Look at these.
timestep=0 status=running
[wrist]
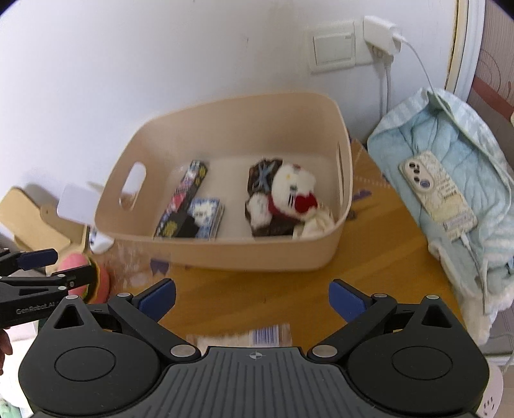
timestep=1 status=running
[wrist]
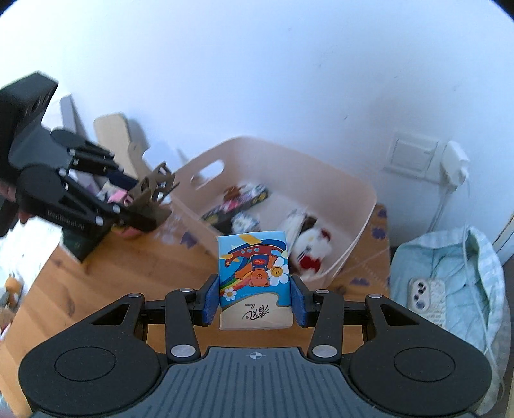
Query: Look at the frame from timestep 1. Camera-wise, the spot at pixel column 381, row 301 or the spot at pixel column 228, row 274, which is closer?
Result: The spot at pixel column 381, row 301 is closer to the camera.
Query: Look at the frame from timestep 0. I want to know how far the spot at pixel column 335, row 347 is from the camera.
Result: The spot at pixel column 335, row 347 sits about 5.3cm away.
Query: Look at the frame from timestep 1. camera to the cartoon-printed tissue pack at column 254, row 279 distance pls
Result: About 12.3cm.
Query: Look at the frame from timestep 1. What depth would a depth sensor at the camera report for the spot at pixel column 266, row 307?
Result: About 11.6cm.
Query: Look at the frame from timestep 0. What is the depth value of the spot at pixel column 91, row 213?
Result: That's 29.1cm.
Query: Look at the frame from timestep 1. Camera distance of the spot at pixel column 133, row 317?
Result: Somewhere near 6.4cm.
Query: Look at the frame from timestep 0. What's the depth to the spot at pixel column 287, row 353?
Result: The spot at pixel column 287, row 353 sits about 5.3cm away.
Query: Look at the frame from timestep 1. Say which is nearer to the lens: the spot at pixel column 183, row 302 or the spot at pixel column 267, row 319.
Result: That's the spot at pixel column 183, row 302.
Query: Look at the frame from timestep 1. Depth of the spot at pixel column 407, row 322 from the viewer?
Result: Looks like 6.1cm.
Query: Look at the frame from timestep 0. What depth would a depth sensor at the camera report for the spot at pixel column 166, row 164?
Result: Roughly 33.7cm from the viewpoint.
